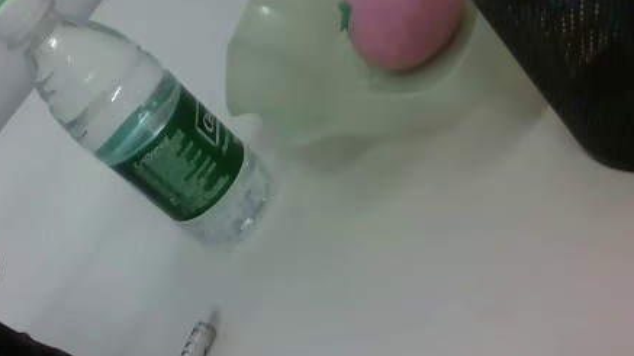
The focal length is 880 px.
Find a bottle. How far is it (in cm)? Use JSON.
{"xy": [137, 125], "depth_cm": 44.1}
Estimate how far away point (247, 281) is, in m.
0.455
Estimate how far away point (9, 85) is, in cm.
88.8
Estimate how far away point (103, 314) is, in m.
0.530
